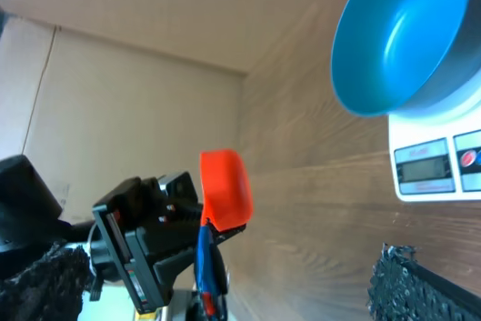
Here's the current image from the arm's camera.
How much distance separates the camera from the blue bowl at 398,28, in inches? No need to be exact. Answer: ~13 inches
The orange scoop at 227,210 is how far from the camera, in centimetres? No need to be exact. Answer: ~20 centimetres
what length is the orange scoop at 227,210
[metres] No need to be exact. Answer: ~0.06 metres
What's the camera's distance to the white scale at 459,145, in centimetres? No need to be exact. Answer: ~28 centimetres
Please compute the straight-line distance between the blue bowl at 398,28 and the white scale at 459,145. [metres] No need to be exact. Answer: ~0.15 metres
